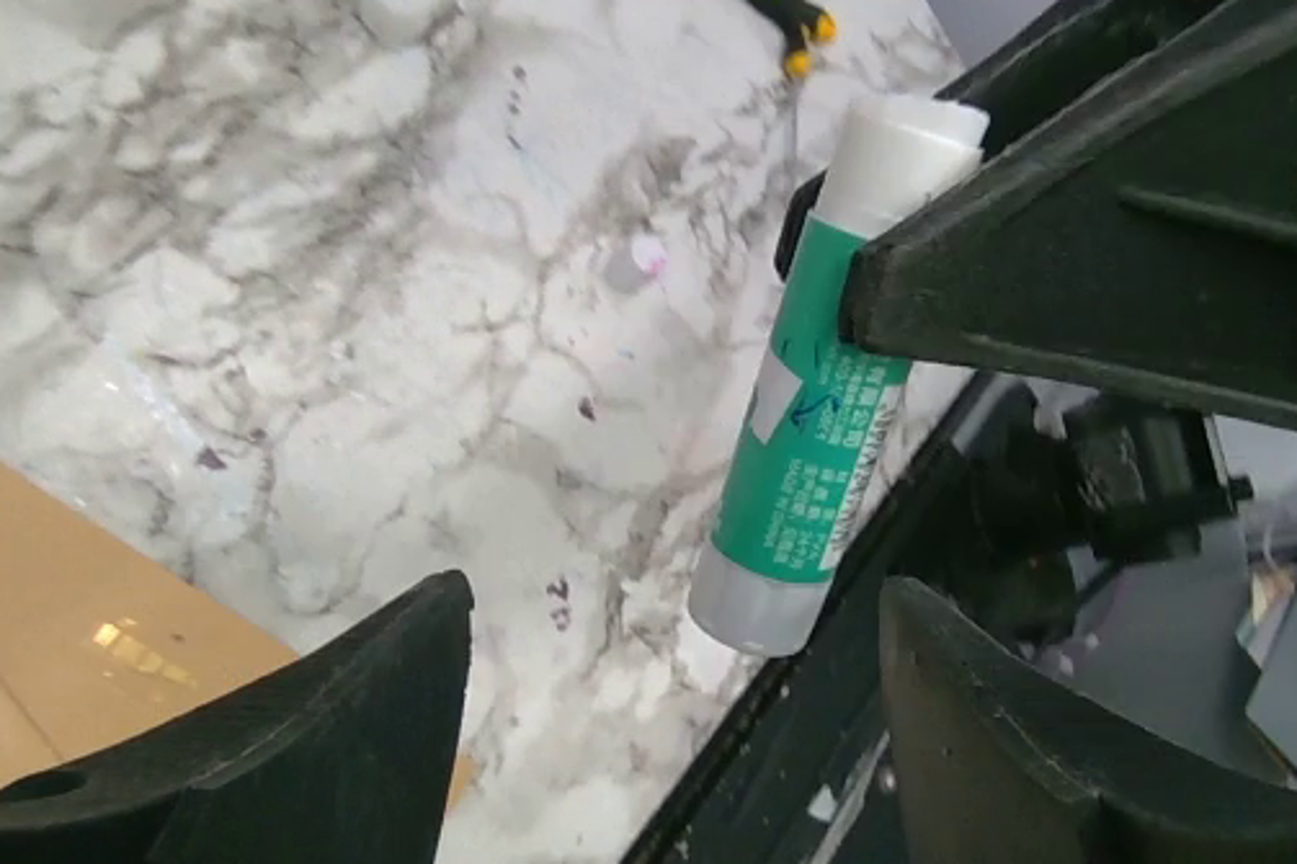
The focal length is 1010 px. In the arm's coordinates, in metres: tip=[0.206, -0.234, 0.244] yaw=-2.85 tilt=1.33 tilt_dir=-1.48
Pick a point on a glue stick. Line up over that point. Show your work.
Glue stick: at (823, 408)
Spot straight below the gripper: (674, 599)
Offset right in the image ≈ -0.003 m
Offset up in the image ≈ 0.018 m
Image right, in the arm's axes = (cos(yaw), sin(yaw)) = (cos(-2.85), sin(-2.85)) = (-0.958, -0.287)
Image up, in the arm's axes = (-sin(yaw), cos(yaw)) = (0.287, -0.958)
Move = offset right × image right + offset up × image up = -0.003 × (-0.958, -0.287) + 0.018 × (0.287, -0.958) = (0.008, -0.016) m
Goal = tip + move = (0.206, -0.234) + (0.008, -0.016) = (0.214, -0.250) m
Distance to move = √(0.008² + (-0.016)²) = 0.018 m
Lined up before the move (within 0.02 m)? 0.018 < 0.02, so yes
